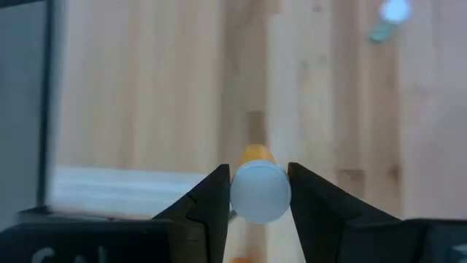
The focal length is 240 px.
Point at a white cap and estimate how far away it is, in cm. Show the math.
Pixel: (260, 186)
Edge pixels: (260, 160), (260, 223)
Size in pixels = 223 − 160 = 63 px
Actual size ≈ 2.6 cm
Depth = focal length × actual size / size in pixels = 240 × 2.6 / 63 = 9.9 cm
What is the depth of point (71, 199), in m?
0.254
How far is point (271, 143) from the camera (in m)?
0.349
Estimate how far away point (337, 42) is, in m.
0.335
